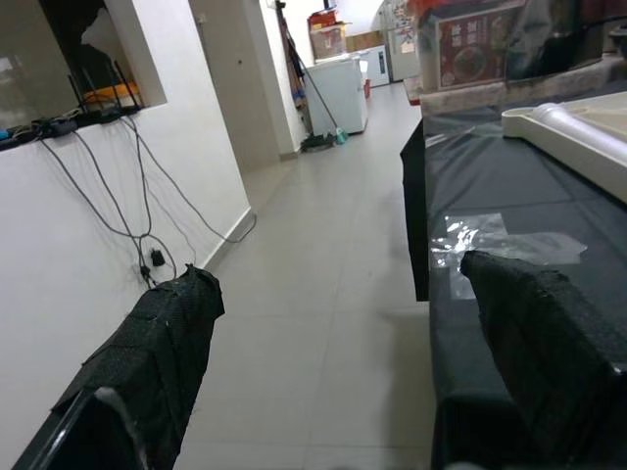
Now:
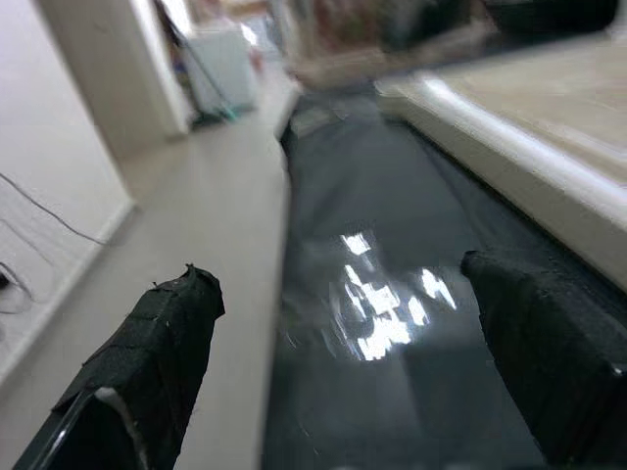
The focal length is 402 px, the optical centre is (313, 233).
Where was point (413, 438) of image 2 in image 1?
hidden
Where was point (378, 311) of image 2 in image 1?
hidden
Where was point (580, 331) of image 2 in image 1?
on the gripper
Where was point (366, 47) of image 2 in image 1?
[487, 78]
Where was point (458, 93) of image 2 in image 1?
[578, 116]
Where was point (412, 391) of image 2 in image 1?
hidden
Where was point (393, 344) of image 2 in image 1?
hidden
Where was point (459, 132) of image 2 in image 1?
[577, 147]
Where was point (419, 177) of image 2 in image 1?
[538, 181]
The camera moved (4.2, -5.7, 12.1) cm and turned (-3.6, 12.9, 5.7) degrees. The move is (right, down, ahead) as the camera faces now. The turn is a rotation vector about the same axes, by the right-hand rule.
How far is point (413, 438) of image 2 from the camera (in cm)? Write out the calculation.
Match in image 1: hidden, so can't triangulate
Estimated depth ≈ 16.2 cm
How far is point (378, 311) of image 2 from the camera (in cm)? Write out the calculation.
Match in image 1: hidden, so can't triangulate
Estimated depth ≈ 22.7 cm
